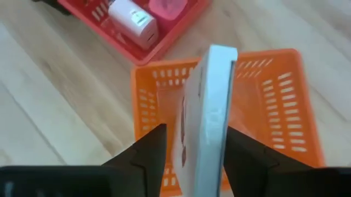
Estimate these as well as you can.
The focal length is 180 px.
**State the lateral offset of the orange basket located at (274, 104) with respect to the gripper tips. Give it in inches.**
3.7 inches right or so.

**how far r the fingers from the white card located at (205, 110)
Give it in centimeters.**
About 3.3 centimeters straight-line.

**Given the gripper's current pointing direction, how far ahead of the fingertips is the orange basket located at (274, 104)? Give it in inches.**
3.2 inches.

